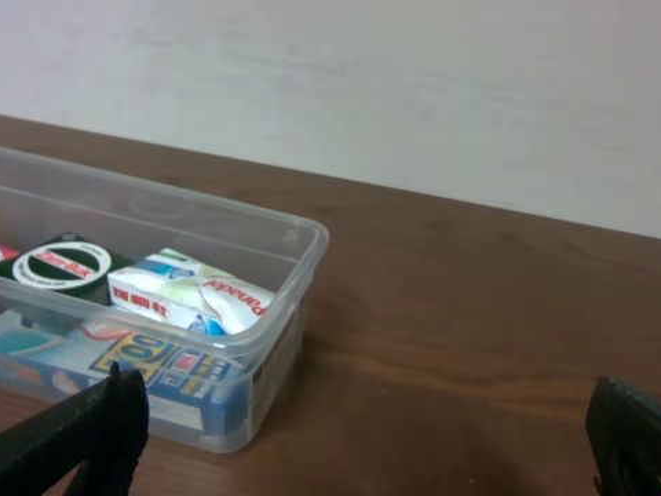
Distance between the point at 170,182 and the point at 36,159 please
(in cm) Round it. Don't use digits.

Twenty-one centimetres

how far away is the point at 331,287 from the camera in this shot
(in cm) Round it. Don't use digits.

Forty-one centimetres

whats closer to the camera the point at 530,292 or the point at 517,58

The point at 530,292

i need the depth for the point at 170,182
(in cm) Round it. Don't use digits.

Fifty-seven centimetres

The point at 36,159 vs the point at 120,313: is the first one nearer the camera?

No

Please tell me the depth of the point at 328,327 as seen from the camera. (in cm) Round it. Don't use digits.

Thirty-six centimetres

Calculate the distance from the point at 530,292 to the point at 331,287. (in cm) Round it. Don't use digits.

Twenty centimetres

